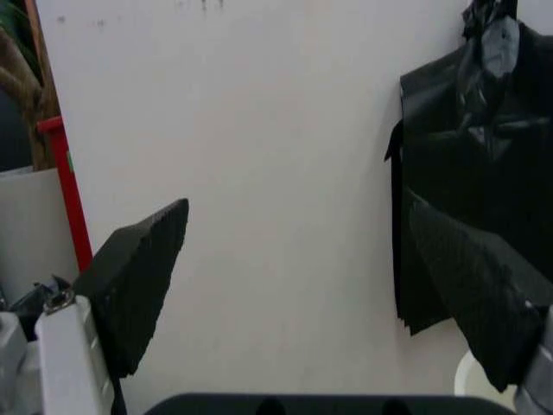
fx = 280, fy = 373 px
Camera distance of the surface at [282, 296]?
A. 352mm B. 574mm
B
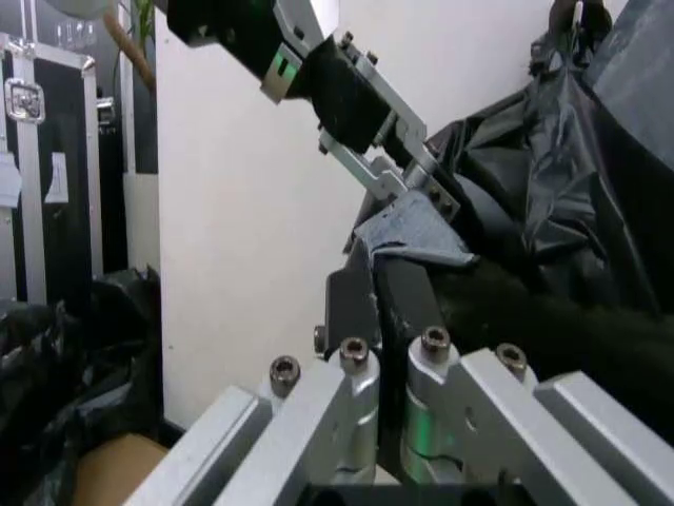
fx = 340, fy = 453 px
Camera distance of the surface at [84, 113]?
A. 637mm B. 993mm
B
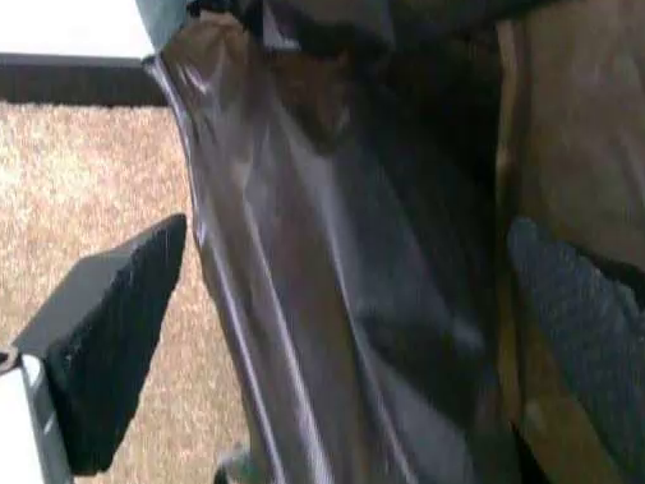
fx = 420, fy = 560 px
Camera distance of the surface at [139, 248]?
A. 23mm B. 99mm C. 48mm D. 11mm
B
